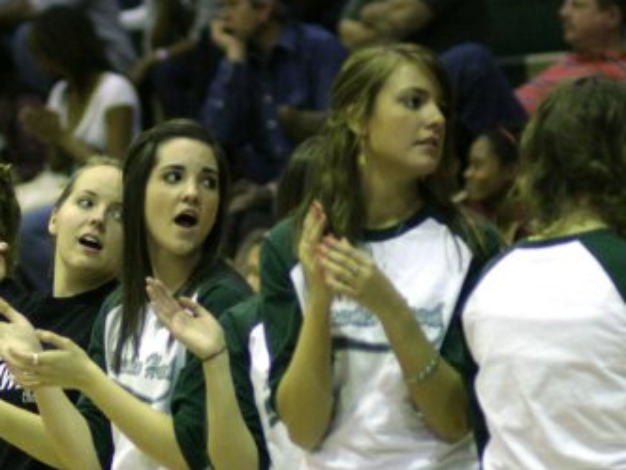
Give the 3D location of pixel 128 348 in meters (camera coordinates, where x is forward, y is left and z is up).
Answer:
(7.02, 0.28, -0.17)

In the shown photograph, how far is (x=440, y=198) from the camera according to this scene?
639cm

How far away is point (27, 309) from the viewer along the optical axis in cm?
754

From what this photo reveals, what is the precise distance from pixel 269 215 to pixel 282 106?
85 centimetres

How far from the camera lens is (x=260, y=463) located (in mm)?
6725

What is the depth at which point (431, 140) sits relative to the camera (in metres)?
6.26

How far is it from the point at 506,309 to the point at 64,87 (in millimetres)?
10085

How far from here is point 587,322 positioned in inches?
226

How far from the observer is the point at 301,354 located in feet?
20.2

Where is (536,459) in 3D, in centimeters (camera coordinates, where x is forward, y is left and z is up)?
(576, -28, -28)

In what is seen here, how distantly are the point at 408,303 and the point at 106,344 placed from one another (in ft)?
3.42

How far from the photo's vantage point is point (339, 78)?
6466 millimetres

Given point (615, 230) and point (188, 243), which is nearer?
point (615, 230)

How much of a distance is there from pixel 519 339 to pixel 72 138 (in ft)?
31.0

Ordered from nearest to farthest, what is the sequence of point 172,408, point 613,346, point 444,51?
1. point 613,346
2. point 172,408
3. point 444,51

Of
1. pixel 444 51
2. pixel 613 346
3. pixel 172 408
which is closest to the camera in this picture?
pixel 613 346

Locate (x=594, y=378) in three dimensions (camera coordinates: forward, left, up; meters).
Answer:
(5.72, -0.35, -0.18)

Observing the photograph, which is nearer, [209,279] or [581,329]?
[581,329]

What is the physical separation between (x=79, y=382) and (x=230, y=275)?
1.56 ft

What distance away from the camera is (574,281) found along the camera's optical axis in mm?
5759

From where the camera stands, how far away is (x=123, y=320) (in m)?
7.04

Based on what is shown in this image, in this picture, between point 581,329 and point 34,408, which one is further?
point 34,408

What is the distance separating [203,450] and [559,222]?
0.91 metres
